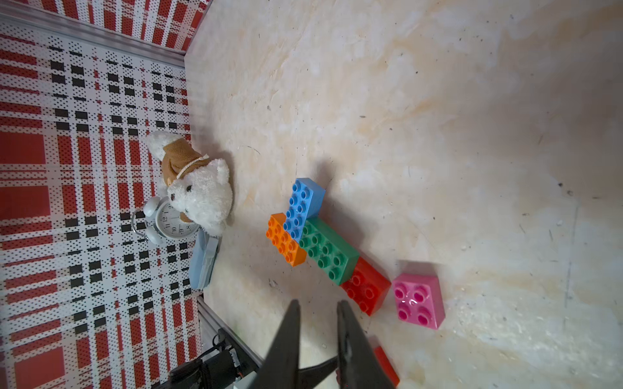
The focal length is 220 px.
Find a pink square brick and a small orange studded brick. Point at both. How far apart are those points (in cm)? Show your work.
Pink square brick: at (416, 289), depth ≈ 17.3 cm
Small orange studded brick: at (286, 245), depth ≈ 27.2 cm
Offset across the image ≈ 11.5 cm
Depth offset = 27.2 - 17.3 = 9.9 cm
Straight-line distance = sqrt(offset across the image^2 + depth offset^2) = sqrt(11.5^2 + 9.9^2) = 15.2 cm
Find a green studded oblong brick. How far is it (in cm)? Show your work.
Location: (334, 254)
Edge pixels: (303, 228), (352, 272)
Apparent size = sqrt((352 - 303)^2 + (272 - 228)^2) = 66 px
Real size ≈ 6.7 cm
Distance = focal length * real size / apparent size = 220 * 6.7 / 66 = 22.3 cm
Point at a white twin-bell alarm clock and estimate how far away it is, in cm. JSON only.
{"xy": [169, 227], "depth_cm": 55.7}
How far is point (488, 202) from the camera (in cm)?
15.4
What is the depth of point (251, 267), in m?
0.424
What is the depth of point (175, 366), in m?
0.696
